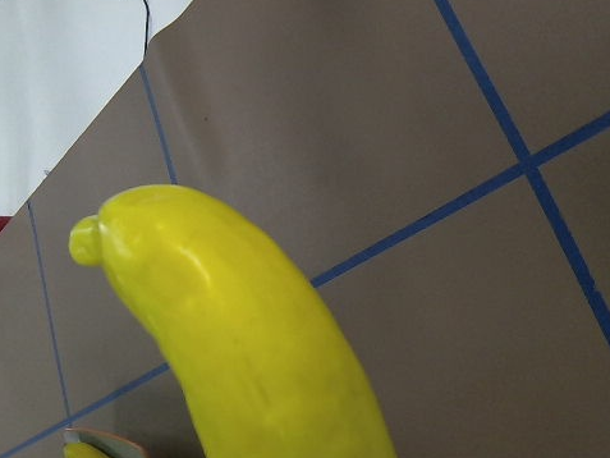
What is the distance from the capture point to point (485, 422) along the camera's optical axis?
473 millimetres

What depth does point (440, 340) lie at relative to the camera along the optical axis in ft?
1.643

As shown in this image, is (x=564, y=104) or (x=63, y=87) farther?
(x=63, y=87)

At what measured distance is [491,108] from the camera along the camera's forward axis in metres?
0.477

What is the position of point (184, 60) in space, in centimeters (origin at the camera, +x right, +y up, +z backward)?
(-15.3, 21.4, -74.9)

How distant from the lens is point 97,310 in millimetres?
880

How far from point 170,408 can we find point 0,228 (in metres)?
0.719

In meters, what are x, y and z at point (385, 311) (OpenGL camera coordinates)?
(0.073, -0.075, -0.539)

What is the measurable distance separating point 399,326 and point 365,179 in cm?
13.9

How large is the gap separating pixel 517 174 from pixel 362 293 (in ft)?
0.580

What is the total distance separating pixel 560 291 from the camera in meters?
0.438

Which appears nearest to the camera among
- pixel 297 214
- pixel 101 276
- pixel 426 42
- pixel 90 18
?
pixel 426 42

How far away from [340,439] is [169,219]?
65mm

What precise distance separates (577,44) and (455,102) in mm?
99

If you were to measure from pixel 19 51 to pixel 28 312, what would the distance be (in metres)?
0.668

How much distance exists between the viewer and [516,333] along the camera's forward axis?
459 millimetres

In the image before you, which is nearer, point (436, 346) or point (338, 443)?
point (338, 443)

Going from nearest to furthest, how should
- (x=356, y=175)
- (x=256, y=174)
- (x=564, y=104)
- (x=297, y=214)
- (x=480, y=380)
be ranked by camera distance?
1. (x=564, y=104)
2. (x=480, y=380)
3. (x=356, y=175)
4. (x=297, y=214)
5. (x=256, y=174)

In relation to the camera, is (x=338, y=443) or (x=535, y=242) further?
(x=535, y=242)

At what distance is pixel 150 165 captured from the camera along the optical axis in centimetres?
79.6

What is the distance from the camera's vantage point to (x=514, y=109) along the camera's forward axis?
465 mm

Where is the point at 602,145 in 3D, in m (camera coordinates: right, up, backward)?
(0.209, 0.059, -0.422)

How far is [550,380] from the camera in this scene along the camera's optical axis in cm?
44.1
